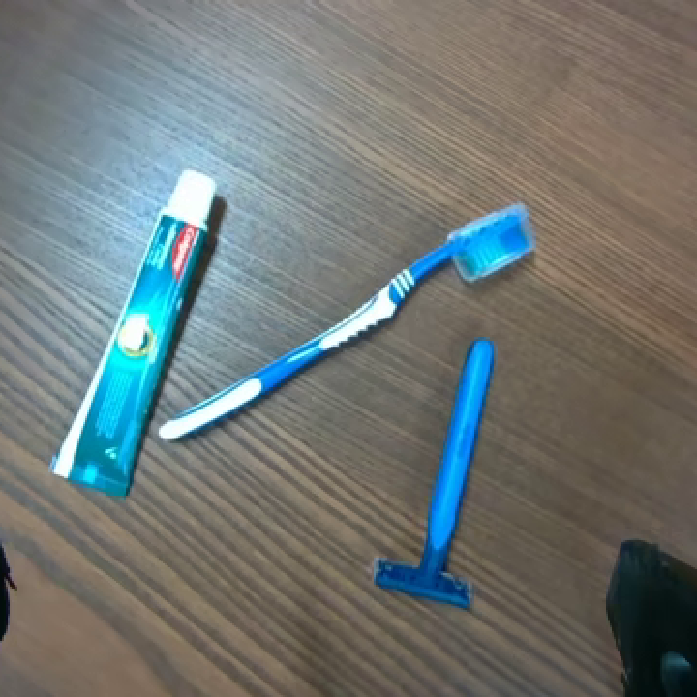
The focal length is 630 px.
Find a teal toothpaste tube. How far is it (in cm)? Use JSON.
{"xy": [93, 461], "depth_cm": 27.3}
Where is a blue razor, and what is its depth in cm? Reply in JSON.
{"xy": [424, 581], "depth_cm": 26.3}
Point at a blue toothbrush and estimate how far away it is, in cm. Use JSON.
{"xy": [490, 242], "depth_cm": 27.7}
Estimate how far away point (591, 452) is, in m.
0.28
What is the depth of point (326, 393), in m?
0.28
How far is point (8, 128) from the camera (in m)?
0.29
